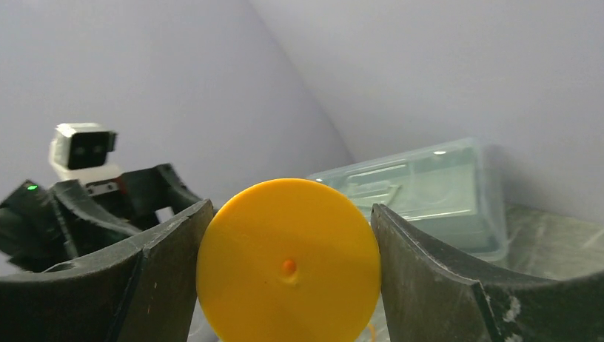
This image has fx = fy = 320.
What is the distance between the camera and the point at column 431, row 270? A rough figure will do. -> About 8 cm
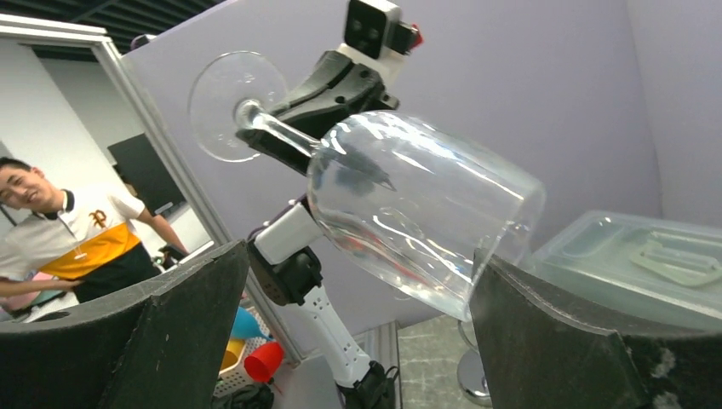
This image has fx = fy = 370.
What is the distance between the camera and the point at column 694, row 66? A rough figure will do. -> About 65 cm
